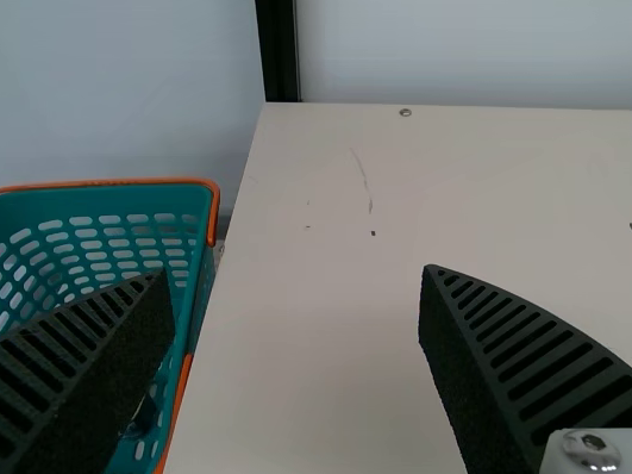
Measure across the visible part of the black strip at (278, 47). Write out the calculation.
True size ≈ 3.9 cm
Opposite edges: (261, 49), (296, 47)
Apparent size = sqrt((296 - 261)^2 + (49 - 47)^2) = 35 px
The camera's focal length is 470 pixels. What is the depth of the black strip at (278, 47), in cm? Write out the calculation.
Distance from the camera = focal length * true size / apparent size = 470 * 3.9 / 35 = 52.4 cm
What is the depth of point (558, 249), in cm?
39.8
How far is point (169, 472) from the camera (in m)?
0.278
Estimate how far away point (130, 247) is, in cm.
59.2
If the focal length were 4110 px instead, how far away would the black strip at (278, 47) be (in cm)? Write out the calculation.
Distance from the camera = focal length * true size / apparent size = 4110 * 3.9 / 35 = 458.0 cm
